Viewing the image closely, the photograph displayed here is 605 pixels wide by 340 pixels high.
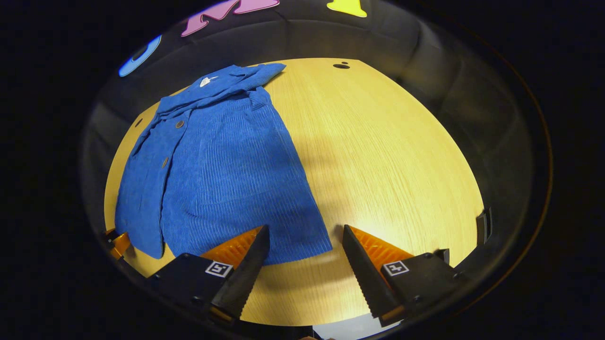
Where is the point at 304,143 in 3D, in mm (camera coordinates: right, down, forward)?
(2, -46, 193)

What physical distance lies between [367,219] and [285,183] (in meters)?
0.096

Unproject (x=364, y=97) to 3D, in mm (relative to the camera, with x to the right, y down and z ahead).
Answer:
(123, -174, 251)

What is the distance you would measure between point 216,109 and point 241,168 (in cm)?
18.3

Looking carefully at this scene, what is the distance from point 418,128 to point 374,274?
0.276m

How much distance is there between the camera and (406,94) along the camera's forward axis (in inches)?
10.78

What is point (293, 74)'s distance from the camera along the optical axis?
1.051 ft

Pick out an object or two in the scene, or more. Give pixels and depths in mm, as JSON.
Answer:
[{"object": "garment", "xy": [227, 165], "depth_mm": 170}, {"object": "counter", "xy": [387, 156], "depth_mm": 179}]

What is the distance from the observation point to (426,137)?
7.70 inches

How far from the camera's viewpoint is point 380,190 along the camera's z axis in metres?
0.157

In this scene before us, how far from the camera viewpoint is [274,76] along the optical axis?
321 mm

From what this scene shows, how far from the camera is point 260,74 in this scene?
0.273 m

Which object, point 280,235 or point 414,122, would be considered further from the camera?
point 414,122

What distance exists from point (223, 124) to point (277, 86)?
167mm

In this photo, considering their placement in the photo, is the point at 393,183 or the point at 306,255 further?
the point at 393,183

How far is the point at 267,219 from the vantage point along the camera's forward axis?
0.139 m

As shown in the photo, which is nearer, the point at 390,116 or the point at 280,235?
the point at 280,235

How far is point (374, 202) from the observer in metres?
0.150
